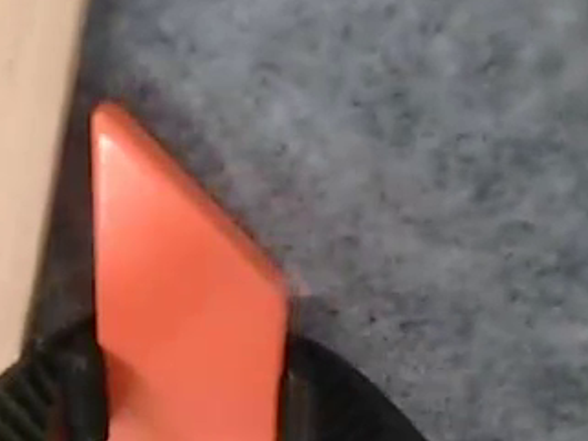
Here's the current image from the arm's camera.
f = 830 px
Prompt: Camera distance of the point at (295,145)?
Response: Its depth is about 11.6 cm.

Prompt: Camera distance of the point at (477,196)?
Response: Its depth is about 12.1 cm.

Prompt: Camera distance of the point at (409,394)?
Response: Its depth is about 13.2 cm.

